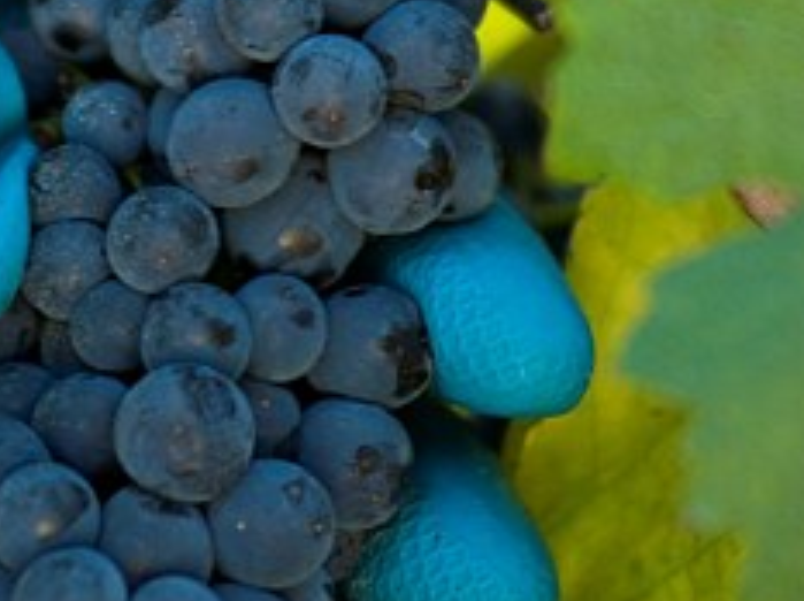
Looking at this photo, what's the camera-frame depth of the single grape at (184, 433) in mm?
410 mm
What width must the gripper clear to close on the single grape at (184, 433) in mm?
14 mm
